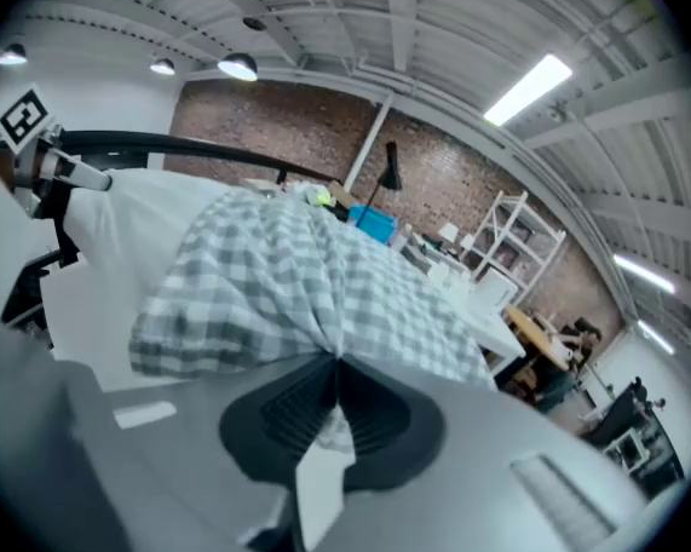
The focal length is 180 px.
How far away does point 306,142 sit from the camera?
2.622 m

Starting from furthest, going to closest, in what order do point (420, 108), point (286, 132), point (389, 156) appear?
point (286, 132) > point (420, 108) > point (389, 156)

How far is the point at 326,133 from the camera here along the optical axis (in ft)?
8.216

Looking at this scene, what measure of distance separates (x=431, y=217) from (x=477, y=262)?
1.054m

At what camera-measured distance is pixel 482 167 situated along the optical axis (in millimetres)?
2132

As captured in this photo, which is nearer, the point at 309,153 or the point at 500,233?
the point at 500,233

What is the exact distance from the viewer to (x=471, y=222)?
2.468m

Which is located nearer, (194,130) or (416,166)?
(416,166)

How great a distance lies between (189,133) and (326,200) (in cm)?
562.1

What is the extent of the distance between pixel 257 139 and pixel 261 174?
732 millimetres

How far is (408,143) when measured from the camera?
229.1 cm

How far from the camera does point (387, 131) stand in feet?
7.512

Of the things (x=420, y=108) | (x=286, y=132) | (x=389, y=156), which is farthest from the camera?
(x=286, y=132)

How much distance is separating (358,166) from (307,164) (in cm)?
92.6

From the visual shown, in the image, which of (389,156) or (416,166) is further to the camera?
(416,166)

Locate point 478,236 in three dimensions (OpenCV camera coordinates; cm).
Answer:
(210.0, -59.7, 249.7)

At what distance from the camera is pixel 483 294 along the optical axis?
2.530 ft

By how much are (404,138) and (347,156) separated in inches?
36.36

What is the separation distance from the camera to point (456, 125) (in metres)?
1.974

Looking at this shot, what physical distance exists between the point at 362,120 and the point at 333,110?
1.749 ft

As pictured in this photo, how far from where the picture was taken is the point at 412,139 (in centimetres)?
225.7

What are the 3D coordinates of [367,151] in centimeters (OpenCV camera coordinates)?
(33.8, -182.9, 237.0)

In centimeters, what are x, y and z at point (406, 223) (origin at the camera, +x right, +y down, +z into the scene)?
(95.4, -81.9, 273.3)
